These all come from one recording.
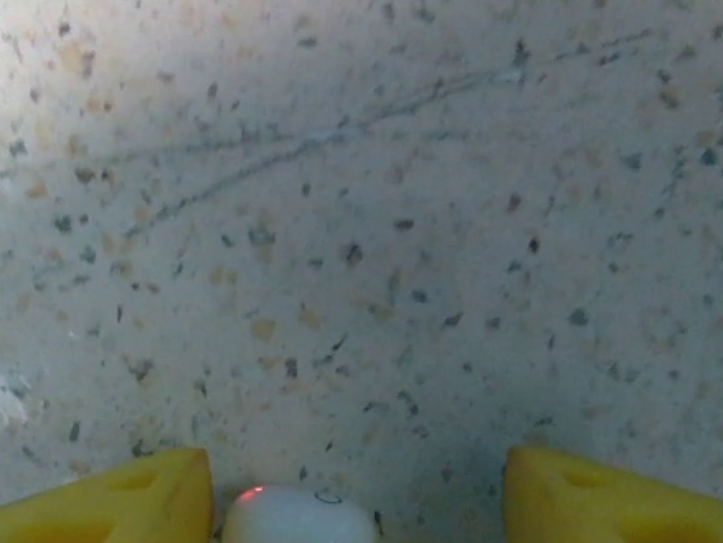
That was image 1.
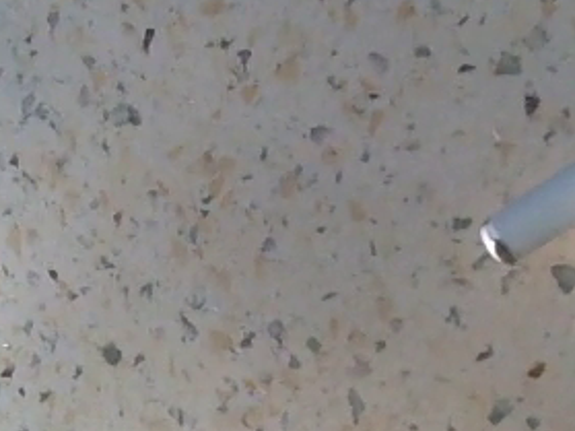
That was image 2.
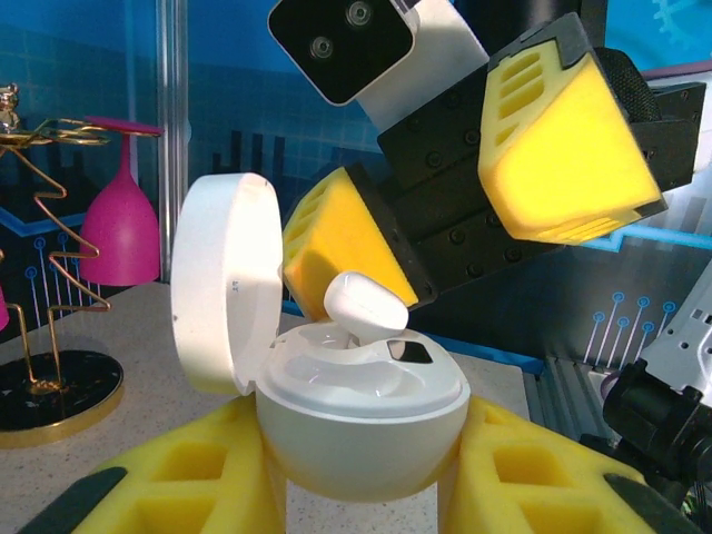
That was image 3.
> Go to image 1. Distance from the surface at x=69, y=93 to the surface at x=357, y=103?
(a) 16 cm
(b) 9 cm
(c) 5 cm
(c)
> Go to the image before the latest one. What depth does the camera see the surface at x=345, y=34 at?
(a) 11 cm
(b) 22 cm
(a)
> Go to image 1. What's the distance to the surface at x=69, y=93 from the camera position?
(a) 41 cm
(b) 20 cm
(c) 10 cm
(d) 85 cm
(c)
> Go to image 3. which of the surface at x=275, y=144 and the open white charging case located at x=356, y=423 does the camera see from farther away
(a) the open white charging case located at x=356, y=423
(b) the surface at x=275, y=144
(b)
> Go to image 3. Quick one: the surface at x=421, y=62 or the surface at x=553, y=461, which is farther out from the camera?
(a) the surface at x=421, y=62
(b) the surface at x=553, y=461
(a)
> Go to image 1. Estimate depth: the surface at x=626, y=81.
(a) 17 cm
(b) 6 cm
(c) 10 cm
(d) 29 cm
(c)
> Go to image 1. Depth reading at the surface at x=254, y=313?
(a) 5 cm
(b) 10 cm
(b)
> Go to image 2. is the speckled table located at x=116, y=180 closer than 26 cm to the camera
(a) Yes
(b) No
(a)
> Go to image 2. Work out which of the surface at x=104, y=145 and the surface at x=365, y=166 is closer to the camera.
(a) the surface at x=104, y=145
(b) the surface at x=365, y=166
(b)
